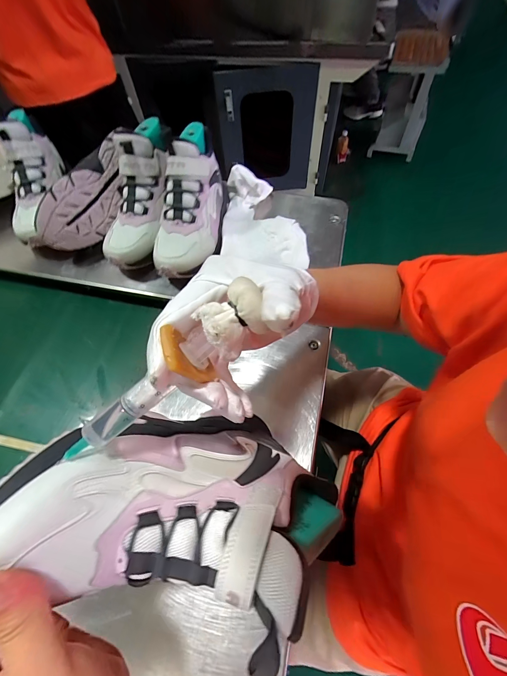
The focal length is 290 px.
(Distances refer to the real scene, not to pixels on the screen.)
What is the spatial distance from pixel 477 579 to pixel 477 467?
0.06 metres

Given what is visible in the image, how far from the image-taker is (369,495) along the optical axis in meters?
0.38

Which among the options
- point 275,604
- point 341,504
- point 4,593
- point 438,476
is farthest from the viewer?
point 341,504

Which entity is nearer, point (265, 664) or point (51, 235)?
point (265, 664)

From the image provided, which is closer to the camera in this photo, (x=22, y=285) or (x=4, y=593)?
(x=4, y=593)

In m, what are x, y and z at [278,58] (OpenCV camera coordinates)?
(0.109, -1.205, 1.254)

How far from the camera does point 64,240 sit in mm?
469

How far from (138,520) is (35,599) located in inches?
2.09

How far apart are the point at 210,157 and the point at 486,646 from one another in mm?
582

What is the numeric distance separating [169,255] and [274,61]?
141.3cm

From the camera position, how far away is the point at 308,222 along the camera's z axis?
1.758ft

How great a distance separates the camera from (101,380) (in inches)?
17.07

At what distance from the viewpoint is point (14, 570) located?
143 millimetres

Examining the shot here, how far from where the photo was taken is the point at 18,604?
13.6 cm

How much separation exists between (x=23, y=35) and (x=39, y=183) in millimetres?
611

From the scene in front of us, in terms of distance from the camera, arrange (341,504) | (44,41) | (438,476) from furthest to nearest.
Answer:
(44,41)
(341,504)
(438,476)

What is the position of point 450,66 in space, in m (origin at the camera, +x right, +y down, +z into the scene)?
(1.157, -1.596, 1.710)

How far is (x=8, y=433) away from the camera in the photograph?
0.39 metres

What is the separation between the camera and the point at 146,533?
17.7cm

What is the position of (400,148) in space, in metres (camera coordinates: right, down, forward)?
(0.982, -1.263, 1.947)

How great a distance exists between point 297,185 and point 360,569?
5.432 feet

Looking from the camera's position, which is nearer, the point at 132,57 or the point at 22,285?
the point at 22,285

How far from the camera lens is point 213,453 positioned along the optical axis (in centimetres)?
22.7
